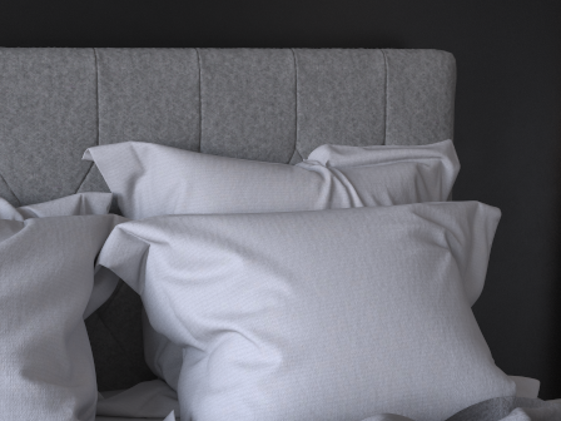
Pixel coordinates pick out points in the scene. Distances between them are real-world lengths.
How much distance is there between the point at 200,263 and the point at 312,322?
9.5 inches

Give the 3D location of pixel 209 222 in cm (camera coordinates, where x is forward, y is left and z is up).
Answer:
(210, 13, -2)

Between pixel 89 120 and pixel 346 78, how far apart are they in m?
0.61

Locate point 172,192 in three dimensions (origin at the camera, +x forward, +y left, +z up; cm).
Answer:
(231, 23, 4)

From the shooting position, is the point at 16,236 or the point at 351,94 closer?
the point at 16,236

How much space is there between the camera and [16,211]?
2199 mm

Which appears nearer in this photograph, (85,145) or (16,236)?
(16,236)

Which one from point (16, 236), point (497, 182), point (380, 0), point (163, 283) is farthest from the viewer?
point (497, 182)

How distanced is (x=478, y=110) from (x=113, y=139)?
1.03m

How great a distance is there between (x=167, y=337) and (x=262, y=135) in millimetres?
586

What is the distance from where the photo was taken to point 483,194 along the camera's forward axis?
9.67 feet

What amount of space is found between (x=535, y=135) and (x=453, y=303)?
1.01 meters

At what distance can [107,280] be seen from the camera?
7.00ft

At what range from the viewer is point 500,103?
2.93 m

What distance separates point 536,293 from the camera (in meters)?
3.06

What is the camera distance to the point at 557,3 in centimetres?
295

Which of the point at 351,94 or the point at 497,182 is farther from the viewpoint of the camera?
the point at 497,182

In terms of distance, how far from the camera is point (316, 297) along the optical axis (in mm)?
1983

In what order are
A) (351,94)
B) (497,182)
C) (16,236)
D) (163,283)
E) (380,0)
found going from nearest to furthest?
(16,236) → (163,283) → (351,94) → (380,0) → (497,182)

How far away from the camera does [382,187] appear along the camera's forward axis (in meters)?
2.46

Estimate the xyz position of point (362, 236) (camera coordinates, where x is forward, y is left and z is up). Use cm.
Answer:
(211, -16, -5)

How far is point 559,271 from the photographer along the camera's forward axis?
3.07 metres

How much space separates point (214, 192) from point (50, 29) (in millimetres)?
557
